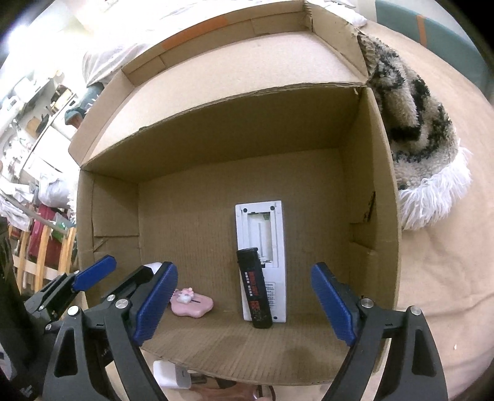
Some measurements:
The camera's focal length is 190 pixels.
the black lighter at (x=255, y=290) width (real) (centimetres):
1.9
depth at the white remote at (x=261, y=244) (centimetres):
17.5
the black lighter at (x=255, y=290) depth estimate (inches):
6.3
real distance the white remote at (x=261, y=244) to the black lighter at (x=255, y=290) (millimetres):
43
